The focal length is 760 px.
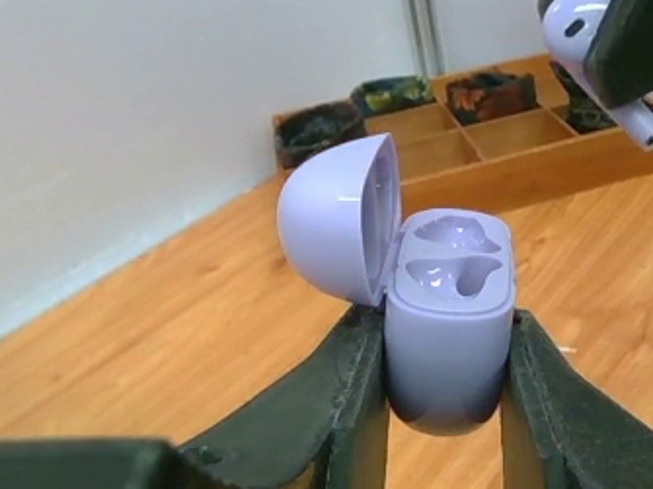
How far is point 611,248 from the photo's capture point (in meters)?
0.552

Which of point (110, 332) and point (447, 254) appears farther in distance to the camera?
point (110, 332)

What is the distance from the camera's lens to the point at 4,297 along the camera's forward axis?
689 mm

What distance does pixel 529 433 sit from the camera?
0.084m

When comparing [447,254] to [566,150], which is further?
[566,150]

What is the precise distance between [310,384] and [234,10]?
2.456ft

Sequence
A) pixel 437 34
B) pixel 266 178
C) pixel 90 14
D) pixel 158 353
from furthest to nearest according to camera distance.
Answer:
pixel 437 34, pixel 266 178, pixel 90 14, pixel 158 353

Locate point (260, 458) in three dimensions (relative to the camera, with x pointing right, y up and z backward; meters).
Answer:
(-0.006, -0.021, -0.076)

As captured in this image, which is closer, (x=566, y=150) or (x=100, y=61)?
(x=566, y=150)

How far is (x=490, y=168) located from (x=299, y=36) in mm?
343

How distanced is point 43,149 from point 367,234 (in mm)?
627

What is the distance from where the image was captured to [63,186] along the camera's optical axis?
70.7cm

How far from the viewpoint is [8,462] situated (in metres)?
0.037

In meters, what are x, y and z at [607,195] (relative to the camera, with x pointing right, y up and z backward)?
(0.238, 0.041, -0.620)

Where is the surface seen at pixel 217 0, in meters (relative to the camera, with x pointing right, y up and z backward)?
(-0.107, 0.245, -0.782)

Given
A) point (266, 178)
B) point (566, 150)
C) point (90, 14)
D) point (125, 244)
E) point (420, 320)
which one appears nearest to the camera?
point (420, 320)

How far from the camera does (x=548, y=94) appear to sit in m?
0.718

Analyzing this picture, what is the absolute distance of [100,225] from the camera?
0.738 m

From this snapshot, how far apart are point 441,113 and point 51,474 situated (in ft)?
2.451

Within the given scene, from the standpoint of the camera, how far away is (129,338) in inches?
23.95

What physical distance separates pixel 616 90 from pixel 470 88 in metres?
0.604

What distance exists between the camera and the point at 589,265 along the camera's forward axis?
0.538m

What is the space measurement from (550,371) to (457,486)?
12.42 inches
